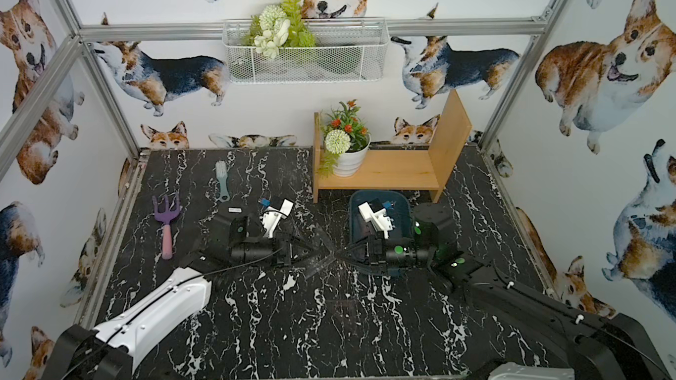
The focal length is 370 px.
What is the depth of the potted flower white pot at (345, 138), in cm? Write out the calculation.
Opposite edges: (344, 177), (346, 100)
Physical span ≈ 21.3 cm
Span in pixels = √((346 - 344)² + (177 - 100)²) = 77 px
Distance = focal length × physical span / span in pixels = 370 × 21.3 / 77 = 102.4 cm
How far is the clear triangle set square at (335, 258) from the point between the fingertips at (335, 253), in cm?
24.0
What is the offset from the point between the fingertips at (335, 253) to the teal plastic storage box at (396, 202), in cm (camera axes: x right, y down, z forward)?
19.6, -8.7, 26.8
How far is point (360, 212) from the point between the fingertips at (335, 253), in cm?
9.9
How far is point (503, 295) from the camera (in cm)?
54.7
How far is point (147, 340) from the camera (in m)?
0.479
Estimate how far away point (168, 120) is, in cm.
118.9
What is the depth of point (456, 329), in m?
0.862
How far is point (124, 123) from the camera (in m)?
1.162
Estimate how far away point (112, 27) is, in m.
0.937
